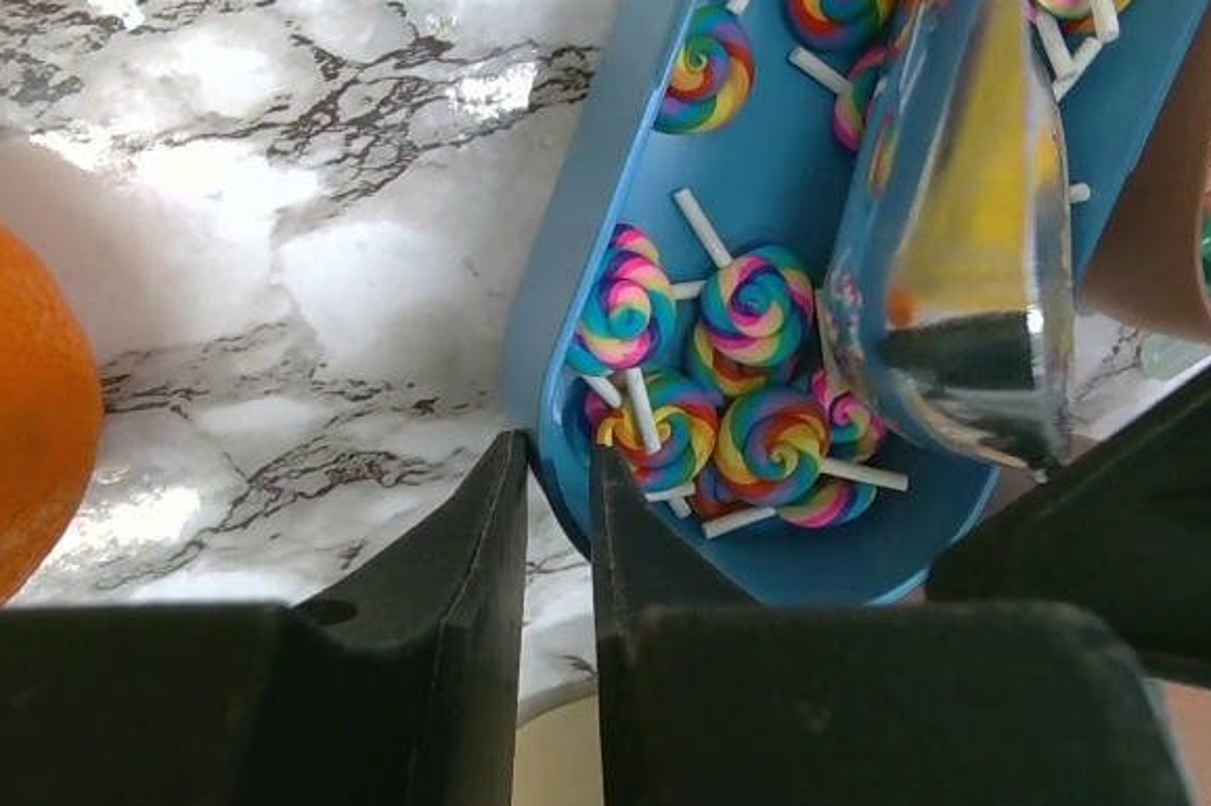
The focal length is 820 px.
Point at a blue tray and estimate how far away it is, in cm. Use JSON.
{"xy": [769, 174], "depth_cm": 17.3}
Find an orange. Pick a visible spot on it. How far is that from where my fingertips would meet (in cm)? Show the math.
Where the fingertips would meet: pixel (569, 465), depth: about 14.9 cm
Orange: pixel (15, 394), depth: about 10.4 cm
Ahead = object depth - fingertip depth = 10.4 - 14.9 = -4.5 cm
Right of the fingertips: about -6.9 cm
Down from the fingertips: about -1.5 cm
Straight-line distance = sqrt(ahead^2 + right^2 + down^2) = sqrt((-4.5)^2 + (-6.9)^2 + (-1.5)^2) = 8.4 cm
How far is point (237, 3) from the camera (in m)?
0.144
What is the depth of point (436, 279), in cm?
16.8
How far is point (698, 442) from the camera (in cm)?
16.9
